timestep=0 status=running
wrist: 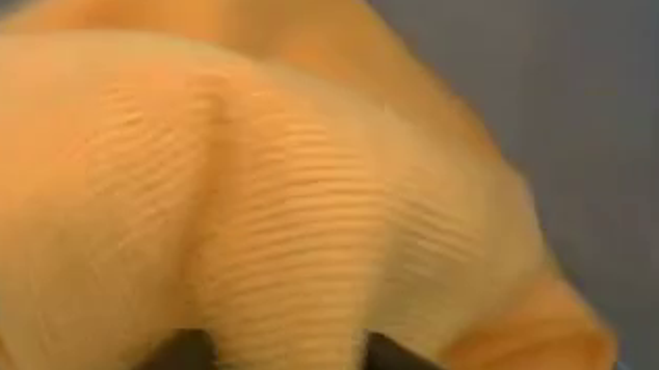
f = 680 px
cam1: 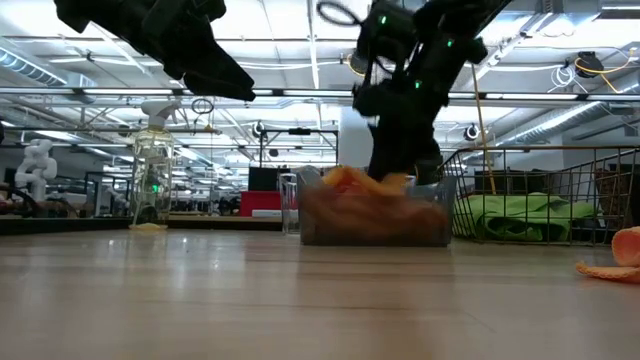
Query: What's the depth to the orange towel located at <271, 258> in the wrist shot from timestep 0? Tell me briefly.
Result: Approximately 0.093 m.
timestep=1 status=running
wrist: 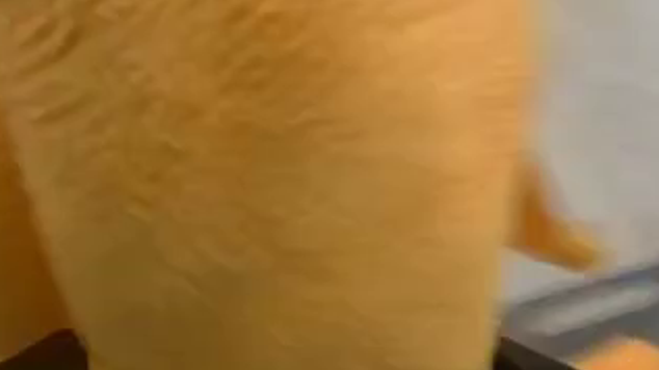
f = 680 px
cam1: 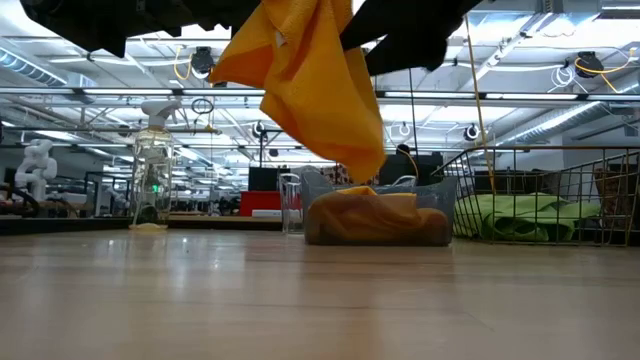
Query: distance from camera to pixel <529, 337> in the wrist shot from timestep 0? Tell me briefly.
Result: 0.132 m or so.
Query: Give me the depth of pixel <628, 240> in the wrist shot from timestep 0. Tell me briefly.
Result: Roughly 0.187 m from the viewpoint.
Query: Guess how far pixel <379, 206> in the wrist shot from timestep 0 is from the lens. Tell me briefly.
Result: 0.098 m, roughly.
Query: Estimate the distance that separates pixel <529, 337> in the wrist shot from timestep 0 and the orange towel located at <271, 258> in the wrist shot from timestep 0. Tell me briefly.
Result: Straight line: 0.062 m.
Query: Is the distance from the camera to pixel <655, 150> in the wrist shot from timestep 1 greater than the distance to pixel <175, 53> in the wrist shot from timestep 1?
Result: Yes
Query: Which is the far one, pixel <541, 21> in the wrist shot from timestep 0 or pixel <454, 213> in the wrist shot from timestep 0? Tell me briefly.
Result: Pixel <541, 21> in the wrist shot from timestep 0 is the more distant one.
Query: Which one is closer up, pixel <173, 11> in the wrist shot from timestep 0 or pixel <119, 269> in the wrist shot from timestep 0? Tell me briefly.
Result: Pixel <119, 269> in the wrist shot from timestep 0 is nearer the lens.
